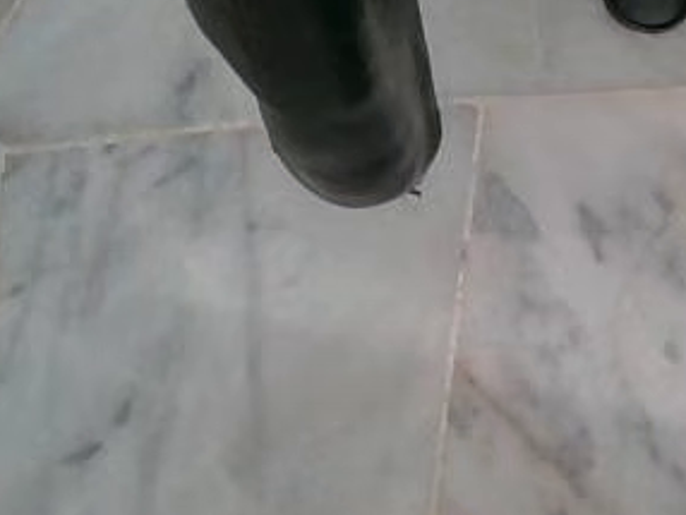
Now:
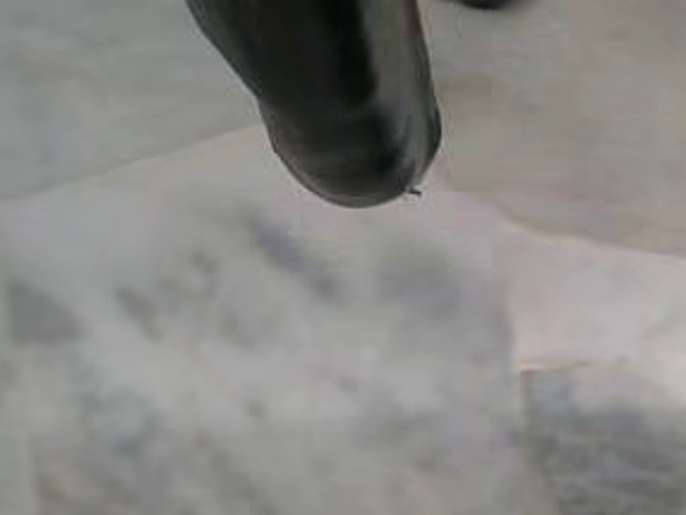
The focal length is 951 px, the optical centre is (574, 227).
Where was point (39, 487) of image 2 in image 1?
[458, 368]
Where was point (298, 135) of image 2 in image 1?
on the gripper
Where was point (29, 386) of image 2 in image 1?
[476, 273]
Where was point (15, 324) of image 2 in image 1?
[480, 213]
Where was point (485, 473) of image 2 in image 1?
out of view
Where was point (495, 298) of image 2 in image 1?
out of view
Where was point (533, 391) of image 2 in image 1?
out of view
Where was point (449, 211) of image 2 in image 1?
out of view
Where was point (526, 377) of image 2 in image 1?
out of view
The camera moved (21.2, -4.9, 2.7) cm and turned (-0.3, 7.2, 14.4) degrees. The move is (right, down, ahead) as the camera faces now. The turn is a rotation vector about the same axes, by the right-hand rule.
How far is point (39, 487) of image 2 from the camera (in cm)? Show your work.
Match in image 1: (458, 368)
Lens distortion: small
Without the rotation = (458, 368) rotated by (0.3, -7.2, -14.4) degrees = (375, 406)
Parallax in x = 375 - 39 = 336 px
Pixels from centre = 375 - 574 = -199 px
Depth = (focal length × move right - pixels from centre × move ahead) / parallax = (951 × 21.2 - (-199) × 2.7) / 336 = (20161.2 - (-537.3)) / 336 = 20698.5 / 336 = 61.6 cm
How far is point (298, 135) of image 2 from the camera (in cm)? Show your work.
Match in image 1: it moves with the camera, so can't triangulate
Estimated depth ≈ 8.2 cm
